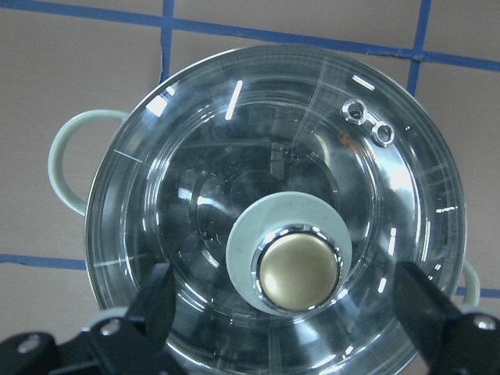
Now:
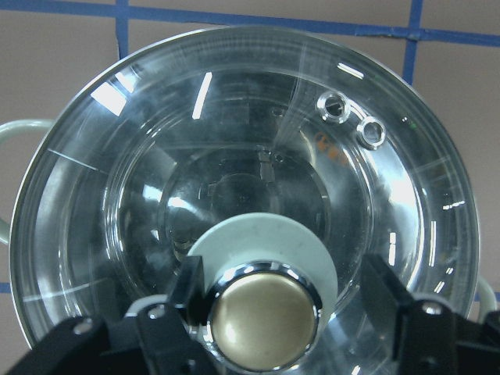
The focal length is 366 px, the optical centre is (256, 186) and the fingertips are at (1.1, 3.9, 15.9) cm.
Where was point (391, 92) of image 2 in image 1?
[399, 103]
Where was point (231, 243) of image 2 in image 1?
[271, 214]
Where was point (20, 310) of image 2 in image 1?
[91, 273]
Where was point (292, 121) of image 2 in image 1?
[308, 123]
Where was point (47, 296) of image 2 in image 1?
[109, 263]
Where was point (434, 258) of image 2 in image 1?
[426, 255]
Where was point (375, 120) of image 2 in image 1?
[386, 124]
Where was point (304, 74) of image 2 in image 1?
[324, 84]
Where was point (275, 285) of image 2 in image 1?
[307, 243]
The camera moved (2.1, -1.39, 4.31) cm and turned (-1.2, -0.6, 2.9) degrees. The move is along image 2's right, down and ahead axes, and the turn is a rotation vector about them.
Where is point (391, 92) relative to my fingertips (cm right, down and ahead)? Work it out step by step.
Same point in image 1: (399, 103)
Lens distortion: small
Without the rotation = (399, 103) rotated by (1.2, 0.6, -2.9) degrees = (400, 87)
Disparity in x = 400 - 391 = 9 px, too small to triangulate
Depth by eye ≈ 19.2 cm
Right of the camera = (x - centre x) · depth / focal length = (391 - 256) · 19.2 / 366 = 7.1 cm
Down from the camera = (y - centre y) · depth / focal length = (92 - 186) · 19.2 / 366 = -4.9 cm
Offset = (right, down, depth) - fingertips = (7.1, -4.9, 19.2) - (1.1, 3.9, 15.9) = (6.0, -8.8, 3.3) cm
Would closing now pinch that exact spot? no
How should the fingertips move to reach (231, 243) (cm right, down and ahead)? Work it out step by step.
Same point in image 1: (271, 214)
Lens distortion: small
Without the rotation = (271, 214) rotated by (1.2, 0.6, -2.9) degrees = (276, 205)
Disparity in x = 276 - 231 = 45 px
Pixels from centre = 276 - 256 = 20 px
Depth = (focal length · move right - pixels from centre · move ahead) / disparity = (366 · 2.1 - 20 · 4.31) / 45 = (768.6 - 86.2) / 45 = 682.4 / 45 = 15.2 cm
Right of the camera = (x - centre x) · depth / focal length = (231 - 256) · 15.2 / 366 = -1.0 cm
Down from the camera = (y - centre y) · depth / focal length = (243 - 186) · 15.2 / 366 = 2.4 cm
Offset = (right, down, depth) - fingertips = (-1.0, 2.4, 15.2) - (1.1, 3.9, 15.9) = (-2.1, -1.5, -0.7) cm
Would closing now pinch that exact spot? maybe
